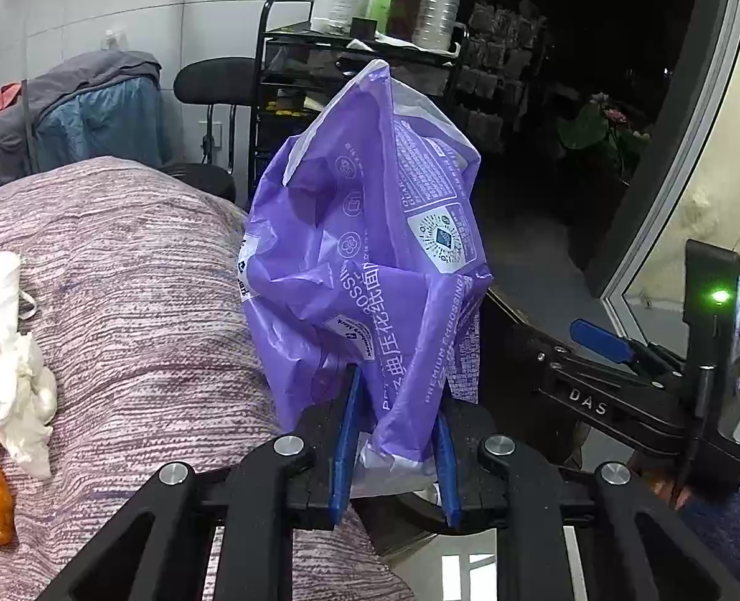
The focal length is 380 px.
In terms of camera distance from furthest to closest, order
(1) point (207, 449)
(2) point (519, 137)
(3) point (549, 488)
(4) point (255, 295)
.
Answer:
1. (2) point (519, 137)
2. (1) point (207, 449)
3. (4) point (255, 295)
4. (3) point (549, 488)

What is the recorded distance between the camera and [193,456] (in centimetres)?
15.2

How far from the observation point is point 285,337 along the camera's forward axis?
0.401 feet

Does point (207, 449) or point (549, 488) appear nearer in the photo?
point (549, 488)

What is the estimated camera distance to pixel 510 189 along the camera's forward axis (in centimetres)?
222.9

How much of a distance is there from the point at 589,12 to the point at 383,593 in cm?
324.3

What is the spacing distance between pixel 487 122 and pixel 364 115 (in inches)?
110.55

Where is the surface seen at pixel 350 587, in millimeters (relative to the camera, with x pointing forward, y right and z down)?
(133, -11, 126)

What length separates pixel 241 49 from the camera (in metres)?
0.915

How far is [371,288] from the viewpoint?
104 mm

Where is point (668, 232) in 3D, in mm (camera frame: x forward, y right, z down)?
(1144, 1164, -248)

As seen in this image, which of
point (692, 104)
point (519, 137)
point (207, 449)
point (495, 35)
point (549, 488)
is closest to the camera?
point (549, 488)

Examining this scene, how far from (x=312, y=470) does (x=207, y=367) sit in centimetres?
13.8

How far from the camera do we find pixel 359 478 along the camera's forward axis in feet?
0.343

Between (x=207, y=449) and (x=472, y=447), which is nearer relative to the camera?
(x=472, y=447)

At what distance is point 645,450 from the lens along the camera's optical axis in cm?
13.5

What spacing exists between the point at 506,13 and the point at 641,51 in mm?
1198

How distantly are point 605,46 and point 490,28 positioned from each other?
972 millimetres

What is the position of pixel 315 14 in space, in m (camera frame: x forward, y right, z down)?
(0.635, -0.128, -0.596)

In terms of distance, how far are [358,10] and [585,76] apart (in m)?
2.603

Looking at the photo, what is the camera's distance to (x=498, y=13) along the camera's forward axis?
1.950 metres

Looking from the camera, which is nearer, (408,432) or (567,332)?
(408,432)

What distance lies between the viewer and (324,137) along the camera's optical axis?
11.7 cm
